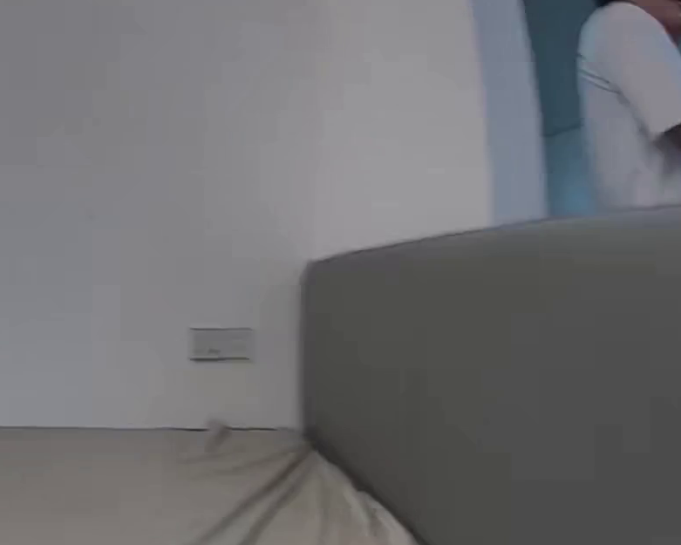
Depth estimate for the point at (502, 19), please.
82.5 cm
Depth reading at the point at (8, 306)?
122.2 cm
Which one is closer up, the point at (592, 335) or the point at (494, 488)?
The point at (592, 335)
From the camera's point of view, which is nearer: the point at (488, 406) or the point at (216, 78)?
The point at (488, 406)
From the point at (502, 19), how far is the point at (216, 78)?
95.8 cm
